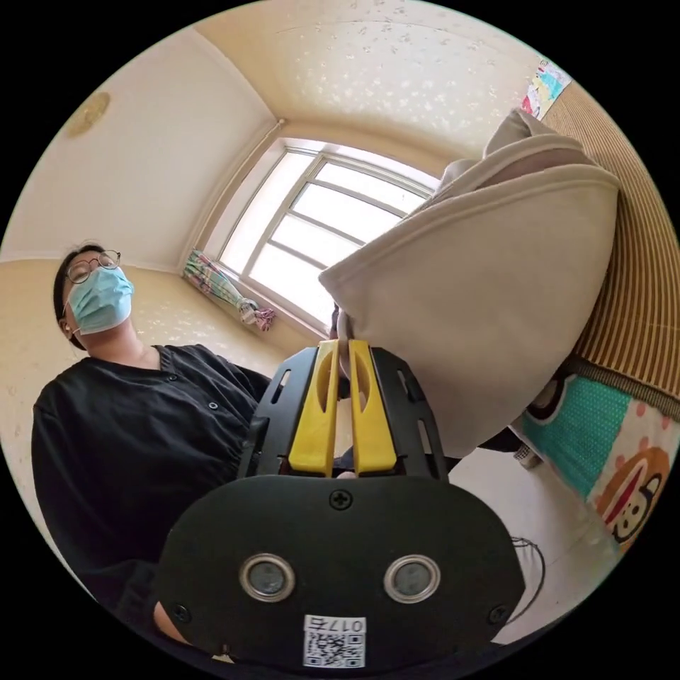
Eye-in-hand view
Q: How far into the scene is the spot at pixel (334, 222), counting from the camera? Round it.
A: Approximately 2.0 meters
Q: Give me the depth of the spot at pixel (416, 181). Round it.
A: Approximately 1.5 meters
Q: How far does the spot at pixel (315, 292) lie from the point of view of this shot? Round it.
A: Approximately 2.1 meters
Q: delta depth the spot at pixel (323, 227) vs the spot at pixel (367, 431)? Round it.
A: Approximately 1.9 meters
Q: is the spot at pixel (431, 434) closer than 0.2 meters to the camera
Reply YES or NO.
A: YES
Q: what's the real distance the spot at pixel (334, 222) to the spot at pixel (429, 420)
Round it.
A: Approximately 2.4 meters
